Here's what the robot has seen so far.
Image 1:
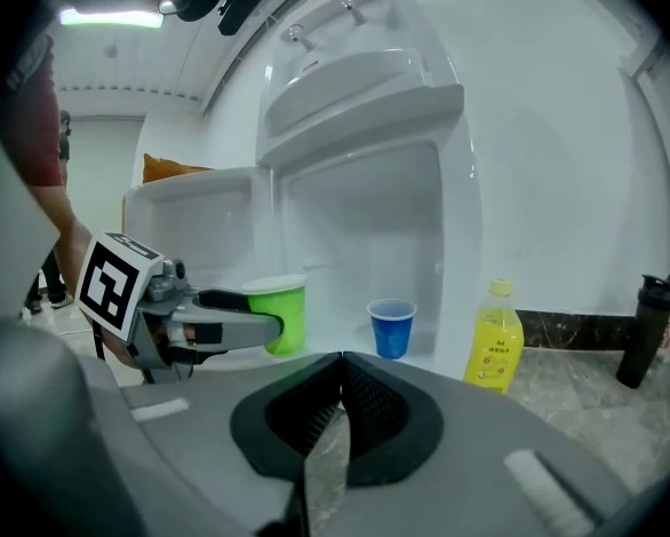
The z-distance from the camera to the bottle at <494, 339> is 0.17m.
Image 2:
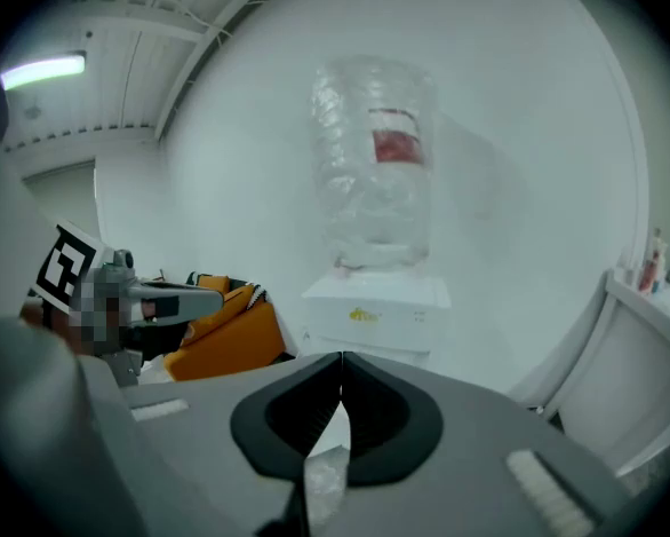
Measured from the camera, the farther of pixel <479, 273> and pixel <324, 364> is pixel <479, 273>.
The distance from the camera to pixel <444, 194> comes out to 0.46m.
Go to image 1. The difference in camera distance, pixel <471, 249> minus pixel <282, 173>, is -0.13m.
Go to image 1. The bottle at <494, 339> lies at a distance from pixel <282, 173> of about 0.42m.
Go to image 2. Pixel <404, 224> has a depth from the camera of 0.37m.
